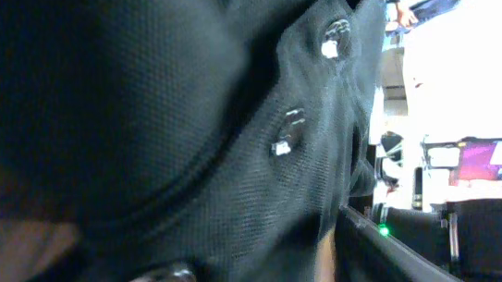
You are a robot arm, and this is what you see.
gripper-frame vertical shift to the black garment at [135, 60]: up by 2 inches
